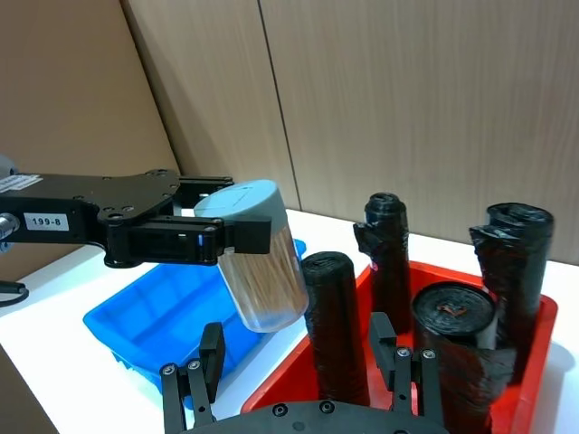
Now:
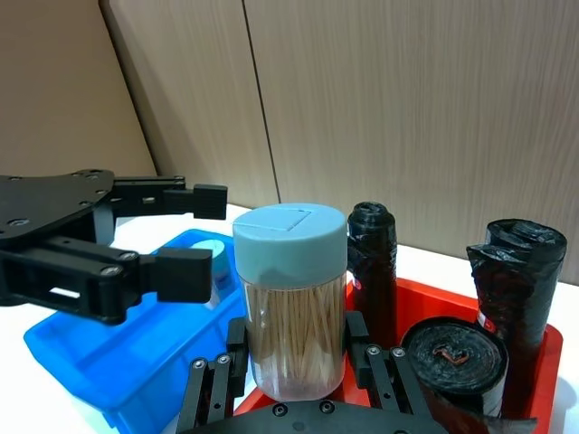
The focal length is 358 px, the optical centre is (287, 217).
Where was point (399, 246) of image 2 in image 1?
[412, 234]
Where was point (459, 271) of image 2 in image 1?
[467, 255]
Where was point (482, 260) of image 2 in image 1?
[483, 239]
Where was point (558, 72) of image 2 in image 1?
[553, 70]
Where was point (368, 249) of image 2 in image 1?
[383, 233]
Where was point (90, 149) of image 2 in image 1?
[120, 154]
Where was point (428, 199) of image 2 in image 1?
[438, 190]
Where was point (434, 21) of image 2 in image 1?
[438, 27]
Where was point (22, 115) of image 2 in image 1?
[61, 125]
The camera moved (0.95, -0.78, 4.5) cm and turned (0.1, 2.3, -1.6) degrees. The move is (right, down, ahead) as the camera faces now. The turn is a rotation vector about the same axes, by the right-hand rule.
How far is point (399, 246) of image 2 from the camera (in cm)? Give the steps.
In image 1: (412, 234)
Lens distortion: small
With the camera's turn undone = (412, 234) rotated by (-0.1, -2.3, 1.6) degrees = (396, 238)
Disparity in y = 238 - 246 = -8 px, too small to triangulate
Depth by eye: about 54.2 cm
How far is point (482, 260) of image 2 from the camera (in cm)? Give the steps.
In image 1: (483, 239)
Lens distortion: small
With the camera's turn undone = (483, 239) rotated by (-0.1, -2.3, 1.6) degrees = (464, 244)
Disparity in x = 464 - 482 = -18 px
Pixels from centre = 464 - 287 = 177 px
Depth = (focal length * move right - pixels from centre * move ahead) / disparity = (358 * 0.95 - 177 * 4.5) / (-18) = (340.1 - 796.5) / (-18) = -456.4 / (-18) = 25.4 cm
